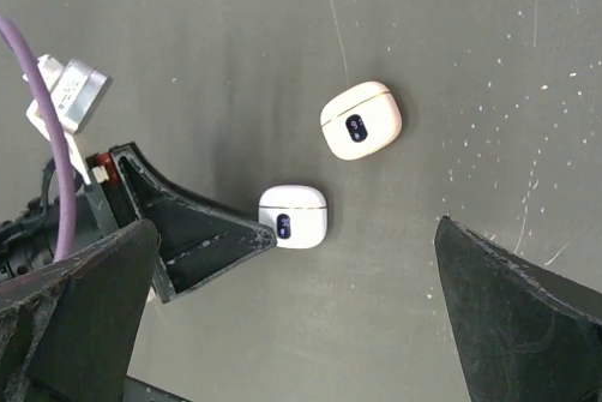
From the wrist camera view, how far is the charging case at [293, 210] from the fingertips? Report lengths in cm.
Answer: 18.5 centimetres
